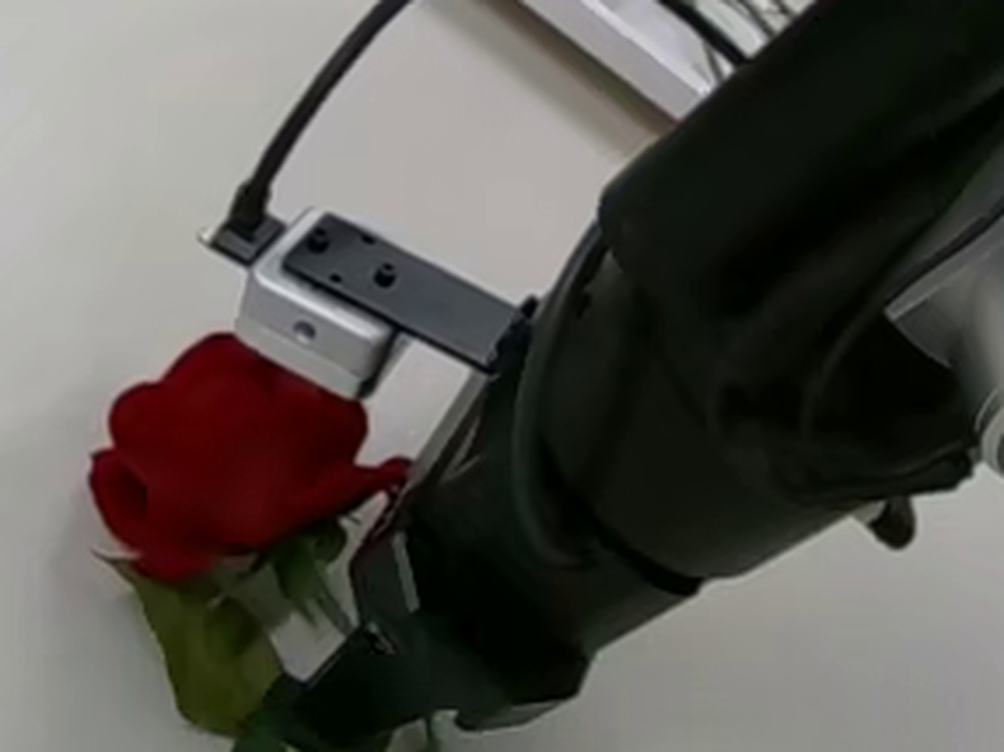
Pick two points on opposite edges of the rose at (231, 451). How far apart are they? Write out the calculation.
True span ~ 6.2 cm
Edge pixels: (183, 355), (278, 542)
Span in pixels = sqrt((278 - 183)**2 + (542 - 355)**2) = 210 px
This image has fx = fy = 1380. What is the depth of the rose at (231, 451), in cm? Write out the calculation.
Distance = focal length * true span / span in pixels = 1380 * 6.2 / 210 = 40.7 cm
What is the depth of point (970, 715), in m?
0.542
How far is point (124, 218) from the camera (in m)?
0.498
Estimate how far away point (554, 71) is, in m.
0.697
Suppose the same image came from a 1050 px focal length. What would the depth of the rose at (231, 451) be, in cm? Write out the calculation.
Distance = focal length * true span / span in pixels = 1050 * 6.2 / 210 = 31.0 cm
